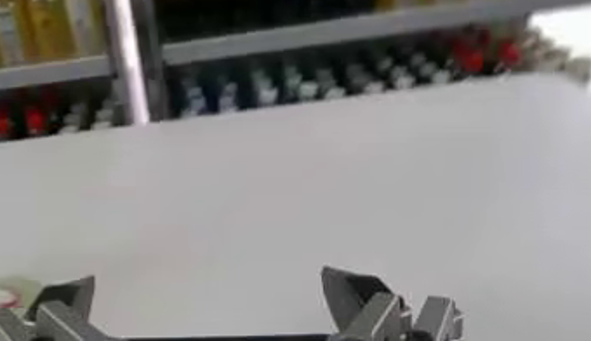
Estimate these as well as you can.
(1) Is the spot at x=584, y=89 or is the spot at x=404, y=80 the farther one from the camera?
Solution: spot at x=404, y=80
(2) Report the depth value at the spot at x=336, y=230. Use mm. Leave out the unit.
Solution: 414
(3) depth of the spot at x=426, y=84
Use mm. Leave out the unit.
Solution: 1226
